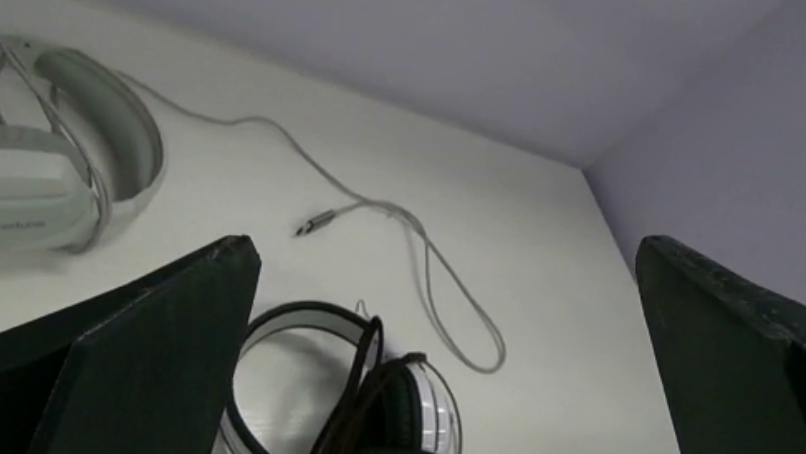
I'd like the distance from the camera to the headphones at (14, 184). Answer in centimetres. Somewhere near 39.4 centimeters.
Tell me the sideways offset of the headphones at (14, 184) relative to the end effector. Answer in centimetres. 27.4 centimeters to the left or so.
